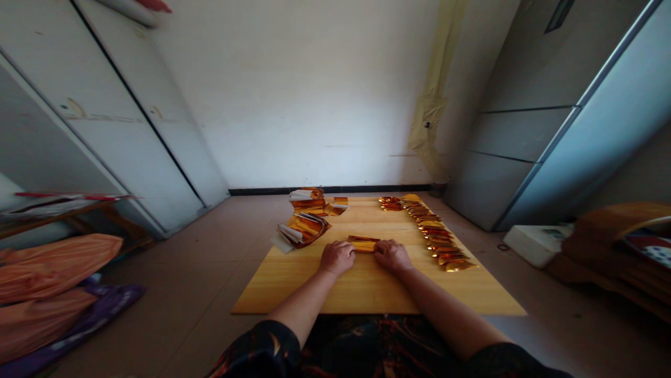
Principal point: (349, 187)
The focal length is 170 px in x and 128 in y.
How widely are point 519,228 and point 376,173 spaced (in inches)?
48.60

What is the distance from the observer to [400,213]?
2.284 ft

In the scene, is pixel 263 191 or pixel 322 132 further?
pixel 263 191

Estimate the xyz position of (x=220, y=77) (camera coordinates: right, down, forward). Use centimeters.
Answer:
(-101.4, -114.7, 130.2)

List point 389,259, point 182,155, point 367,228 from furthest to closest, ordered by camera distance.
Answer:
point 182,155 → point 367,228 → point 389,259

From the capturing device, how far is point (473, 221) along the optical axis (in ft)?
4.556

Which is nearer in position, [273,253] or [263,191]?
[273,253]

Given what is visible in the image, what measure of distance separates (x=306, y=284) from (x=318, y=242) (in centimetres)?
19.8

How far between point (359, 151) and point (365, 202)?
43.91 inches

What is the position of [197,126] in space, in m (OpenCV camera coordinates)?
(-1.375, -0.735, 1.504)

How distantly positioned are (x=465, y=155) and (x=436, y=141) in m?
0.360

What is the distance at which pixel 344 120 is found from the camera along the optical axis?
1.590 m

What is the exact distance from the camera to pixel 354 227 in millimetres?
612

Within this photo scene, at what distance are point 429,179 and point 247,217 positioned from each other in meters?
2.024

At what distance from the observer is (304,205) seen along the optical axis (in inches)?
29.55

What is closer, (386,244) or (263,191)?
(386,244)

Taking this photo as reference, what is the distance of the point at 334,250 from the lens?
427mm

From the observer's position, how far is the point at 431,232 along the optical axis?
0.570 m

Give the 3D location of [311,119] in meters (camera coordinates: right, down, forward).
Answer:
(-0.357, -0.858, 1.589)

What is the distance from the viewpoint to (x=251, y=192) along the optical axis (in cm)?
199.0

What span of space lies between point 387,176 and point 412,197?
3.457 feet

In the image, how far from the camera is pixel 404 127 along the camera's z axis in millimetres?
1564

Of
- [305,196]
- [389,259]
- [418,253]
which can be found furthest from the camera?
[305,196]
